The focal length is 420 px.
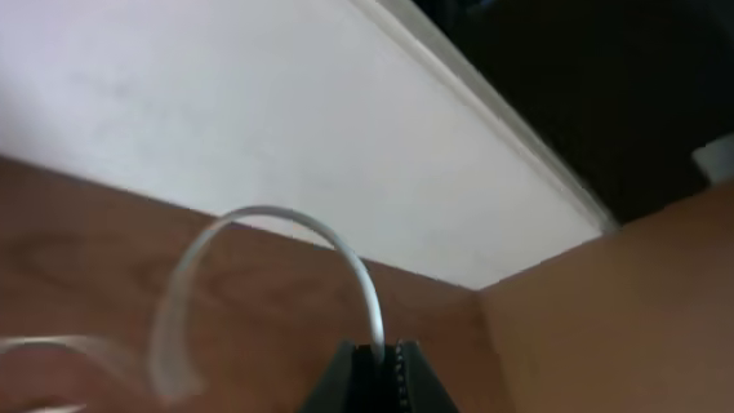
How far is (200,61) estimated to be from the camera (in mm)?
376

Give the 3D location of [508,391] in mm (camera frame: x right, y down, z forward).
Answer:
(351, 457, 1010)

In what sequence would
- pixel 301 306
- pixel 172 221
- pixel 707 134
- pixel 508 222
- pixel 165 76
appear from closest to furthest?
pixel 165 76, pixel 172 221, pixel 301 306, pixel 508 222, pixel 707 134

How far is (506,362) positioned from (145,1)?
40.58 inches

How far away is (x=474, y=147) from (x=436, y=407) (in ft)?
1.751

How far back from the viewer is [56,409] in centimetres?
36.4

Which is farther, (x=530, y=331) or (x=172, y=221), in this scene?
(x=530, y=331)

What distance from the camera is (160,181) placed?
0.502 m

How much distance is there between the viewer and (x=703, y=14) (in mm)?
618

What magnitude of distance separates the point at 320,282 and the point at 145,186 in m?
0.307

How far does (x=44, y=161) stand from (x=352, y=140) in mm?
330

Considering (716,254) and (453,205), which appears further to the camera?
(716,254)

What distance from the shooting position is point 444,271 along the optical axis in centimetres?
95.3

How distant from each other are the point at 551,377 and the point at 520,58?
28.70 inches

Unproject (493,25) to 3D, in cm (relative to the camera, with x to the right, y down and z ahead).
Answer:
(17.4, -24.9, 57.3)

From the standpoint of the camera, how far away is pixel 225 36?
0.362m

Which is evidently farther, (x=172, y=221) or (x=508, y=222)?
(x=508, y=222)

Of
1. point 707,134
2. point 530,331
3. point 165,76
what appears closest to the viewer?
point 165,76

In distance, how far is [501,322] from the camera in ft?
3.474

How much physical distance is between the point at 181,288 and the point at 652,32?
0.763m

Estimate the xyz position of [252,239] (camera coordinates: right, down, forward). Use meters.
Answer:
(-0.170, 0.049, 0.627)

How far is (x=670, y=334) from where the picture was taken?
2.673 feet

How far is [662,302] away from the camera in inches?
32.92
